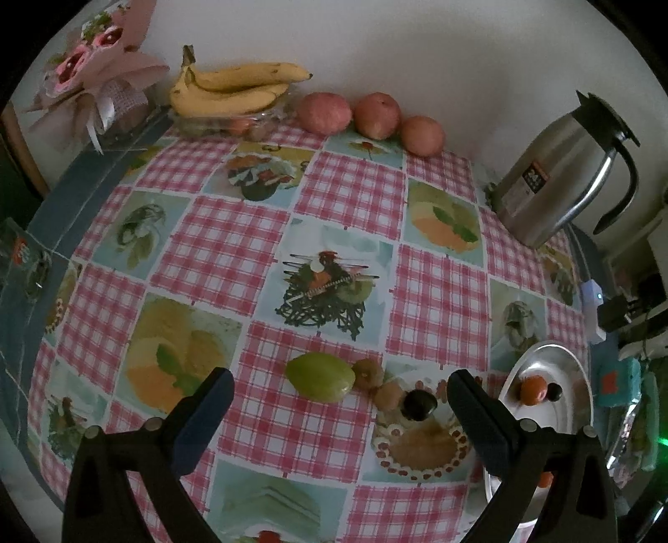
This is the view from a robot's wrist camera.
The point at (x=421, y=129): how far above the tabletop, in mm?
45 mm

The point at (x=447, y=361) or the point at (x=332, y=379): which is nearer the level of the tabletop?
The point at (x=447, y=361)

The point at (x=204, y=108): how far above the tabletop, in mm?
60 mm

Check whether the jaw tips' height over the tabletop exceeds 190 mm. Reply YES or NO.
NO

